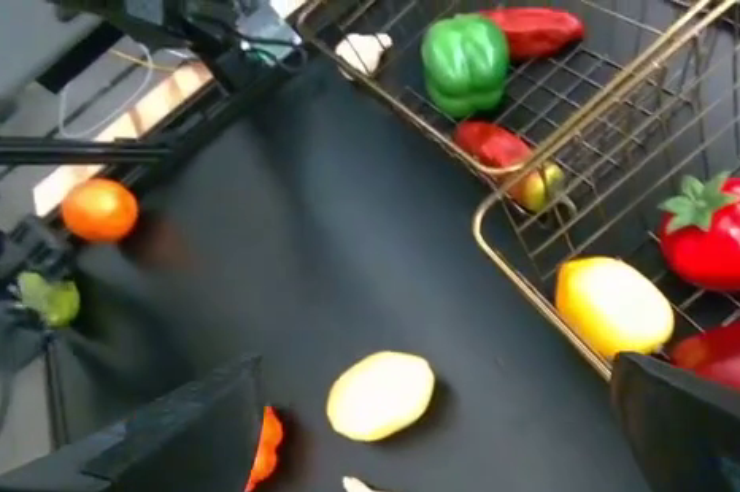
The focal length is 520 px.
- Depth of the tomato at pixel (728, 230) from the viewer?
- about 0.295m
- From this photo, how wide is the lemon at pixel (613, 307)?
- about 0.053m
- Can you estimate how long the lemon at pixel (613, 307) is?
- about 0.076m
